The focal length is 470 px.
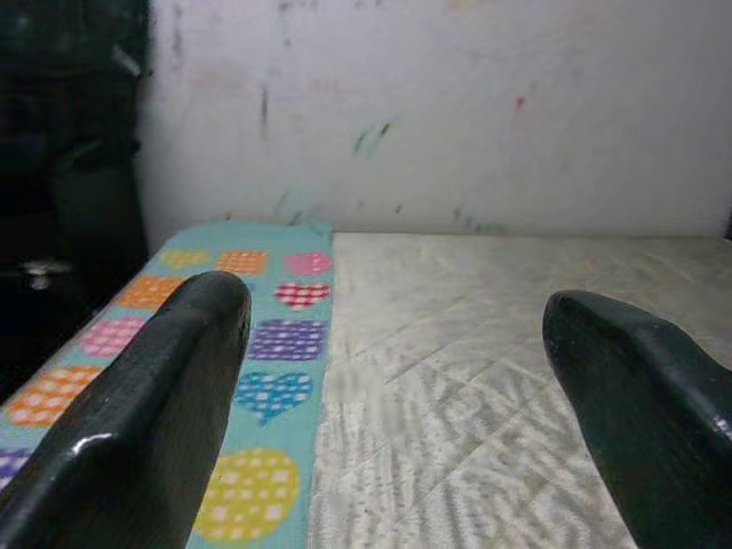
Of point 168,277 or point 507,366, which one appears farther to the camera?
point 168,277

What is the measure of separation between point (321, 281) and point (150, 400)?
101.7 centimetres

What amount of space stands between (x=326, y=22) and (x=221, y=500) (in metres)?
1.13

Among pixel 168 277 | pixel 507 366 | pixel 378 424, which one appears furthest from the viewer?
pixel 168 277

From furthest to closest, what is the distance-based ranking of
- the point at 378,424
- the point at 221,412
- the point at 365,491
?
1. the point at 378,424
2. the point at 365,491
3. the point at 221,412

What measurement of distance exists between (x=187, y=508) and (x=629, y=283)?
125.4 cm

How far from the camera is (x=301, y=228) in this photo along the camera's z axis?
135.0cm

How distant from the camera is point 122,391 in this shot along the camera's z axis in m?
0.06

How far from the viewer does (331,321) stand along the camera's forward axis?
923mm

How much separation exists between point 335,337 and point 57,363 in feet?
1.52

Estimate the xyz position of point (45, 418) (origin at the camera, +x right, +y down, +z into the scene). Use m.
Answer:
(-0.462, 0.207, 0.653)

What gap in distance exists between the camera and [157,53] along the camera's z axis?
1.22 metres

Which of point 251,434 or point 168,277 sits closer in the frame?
point 251,434

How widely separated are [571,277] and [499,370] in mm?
479

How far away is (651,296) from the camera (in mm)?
1070

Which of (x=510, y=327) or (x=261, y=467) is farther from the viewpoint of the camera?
(x=510, y=327)

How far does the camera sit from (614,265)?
123.3 centimetres

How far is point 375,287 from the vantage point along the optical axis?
3.481ft

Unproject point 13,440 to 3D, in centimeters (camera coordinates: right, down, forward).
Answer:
(-47.7, 22.5, 61.6)

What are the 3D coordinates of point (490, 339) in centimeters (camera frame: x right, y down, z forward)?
(22.5, 12.9, 88.8)

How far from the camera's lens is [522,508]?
550mm

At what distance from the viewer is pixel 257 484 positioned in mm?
570

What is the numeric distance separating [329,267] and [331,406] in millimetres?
494
